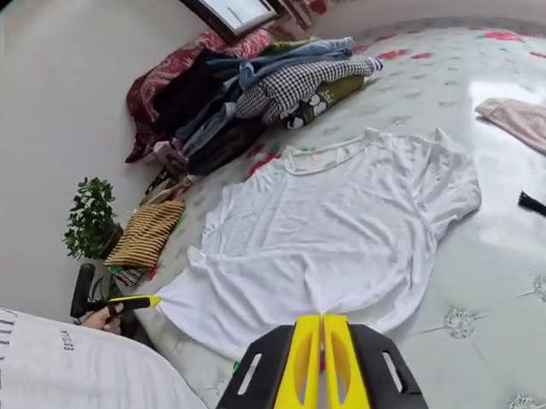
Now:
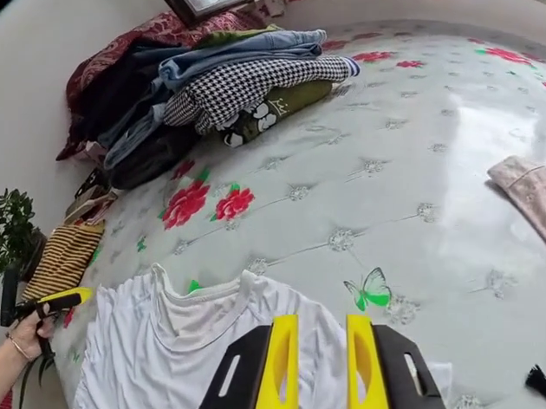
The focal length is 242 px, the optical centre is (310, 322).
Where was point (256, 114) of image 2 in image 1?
[311, 103]
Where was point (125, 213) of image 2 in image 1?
[205, 189]
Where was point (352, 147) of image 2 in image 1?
[385, 114]
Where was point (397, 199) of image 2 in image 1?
[418, 135]
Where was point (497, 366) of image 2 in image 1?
[499, 202]
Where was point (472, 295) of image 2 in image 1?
[474, 171]
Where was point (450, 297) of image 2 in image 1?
[459, 174]
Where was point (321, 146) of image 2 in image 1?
[363, 117]
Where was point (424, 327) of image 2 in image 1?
[445, 189]
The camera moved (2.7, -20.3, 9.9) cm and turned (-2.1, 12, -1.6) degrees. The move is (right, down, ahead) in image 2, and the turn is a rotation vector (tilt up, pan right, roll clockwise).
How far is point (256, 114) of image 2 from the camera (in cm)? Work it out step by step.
In image 1: (311, 103)
Lens distortion: too large to triangulate
Estimated depth ≈ 39.0 cm
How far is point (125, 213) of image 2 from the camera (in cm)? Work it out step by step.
In image 1: (205, 189)
Lens distortion: too large to triangulate
Estimated depth ≈ 56.0 cm
